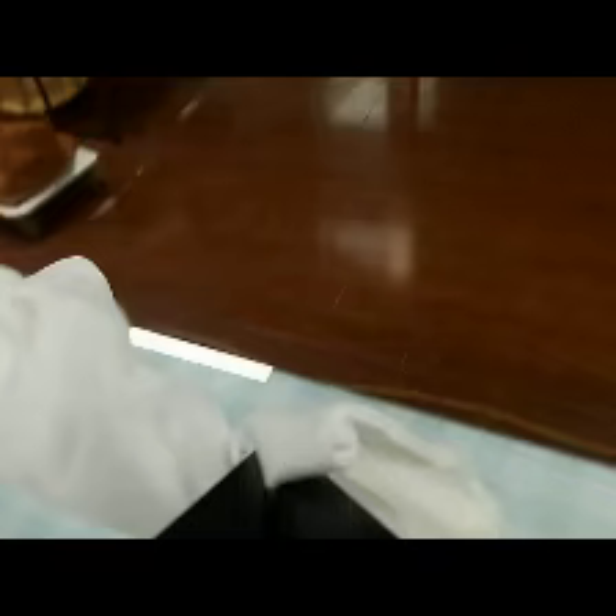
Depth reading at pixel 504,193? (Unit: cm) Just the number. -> 91.8
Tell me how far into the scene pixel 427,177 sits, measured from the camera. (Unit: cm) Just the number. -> 97.5
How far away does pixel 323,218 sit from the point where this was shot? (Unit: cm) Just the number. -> 97.0
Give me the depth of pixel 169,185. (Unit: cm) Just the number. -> 111.0
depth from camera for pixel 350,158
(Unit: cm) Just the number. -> 104.6
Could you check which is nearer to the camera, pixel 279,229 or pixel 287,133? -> pixel 279,229
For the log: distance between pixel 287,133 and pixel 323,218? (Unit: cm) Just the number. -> 24.6
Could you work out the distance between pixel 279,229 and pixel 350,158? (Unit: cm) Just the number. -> 19.0
